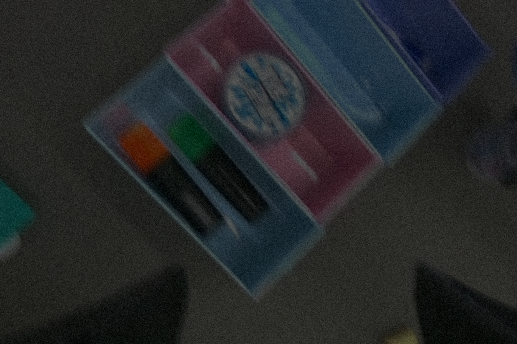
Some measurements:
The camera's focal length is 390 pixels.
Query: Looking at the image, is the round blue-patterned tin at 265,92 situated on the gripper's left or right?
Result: Left.
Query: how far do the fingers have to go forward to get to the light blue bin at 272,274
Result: 8 cm.
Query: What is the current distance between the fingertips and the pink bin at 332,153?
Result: 24 cm.
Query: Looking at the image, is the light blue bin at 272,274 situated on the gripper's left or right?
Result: Left.
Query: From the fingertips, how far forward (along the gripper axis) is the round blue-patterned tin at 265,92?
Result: 18 cm.
